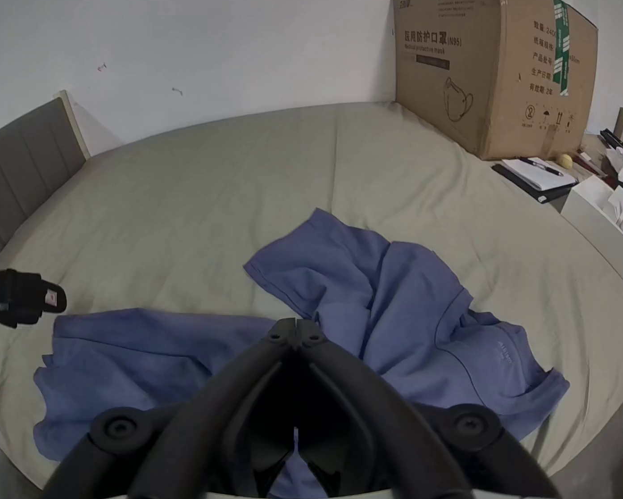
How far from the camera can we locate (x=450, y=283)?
26.5cm

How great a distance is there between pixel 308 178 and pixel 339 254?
224 millimetres

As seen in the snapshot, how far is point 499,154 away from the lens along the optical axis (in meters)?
0.521

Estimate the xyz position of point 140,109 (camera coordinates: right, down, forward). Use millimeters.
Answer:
(-746, -592, 819)

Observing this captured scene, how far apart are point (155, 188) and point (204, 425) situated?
0.622 meters

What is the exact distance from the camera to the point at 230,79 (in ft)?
2.688

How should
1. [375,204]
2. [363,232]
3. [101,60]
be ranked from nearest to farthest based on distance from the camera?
[363,232] → [375,204] → [101,60]

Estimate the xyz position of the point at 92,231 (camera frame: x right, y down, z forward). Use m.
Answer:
(-0.479, -0.022, 0.419)

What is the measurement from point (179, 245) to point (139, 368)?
213mm

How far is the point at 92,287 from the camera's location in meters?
0.312

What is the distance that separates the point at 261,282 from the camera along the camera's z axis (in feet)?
1.029

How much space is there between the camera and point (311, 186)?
0.470 meters

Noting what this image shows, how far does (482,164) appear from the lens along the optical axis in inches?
19.93

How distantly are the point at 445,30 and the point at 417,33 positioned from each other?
0.180 metres

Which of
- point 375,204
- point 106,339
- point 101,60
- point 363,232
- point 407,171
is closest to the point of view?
point 106,339

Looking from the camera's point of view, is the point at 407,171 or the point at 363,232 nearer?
the point at 363,232

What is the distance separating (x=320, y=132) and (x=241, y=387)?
717 millimetres

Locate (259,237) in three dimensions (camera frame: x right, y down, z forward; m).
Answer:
(-0.078, -0.017, 0.377)

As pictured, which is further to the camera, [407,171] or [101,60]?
[101,60]

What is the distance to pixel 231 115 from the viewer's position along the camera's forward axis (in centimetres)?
92.2

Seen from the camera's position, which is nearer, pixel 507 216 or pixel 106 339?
pixel 106 339

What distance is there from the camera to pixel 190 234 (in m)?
0.392

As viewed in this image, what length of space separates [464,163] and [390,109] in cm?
46.5
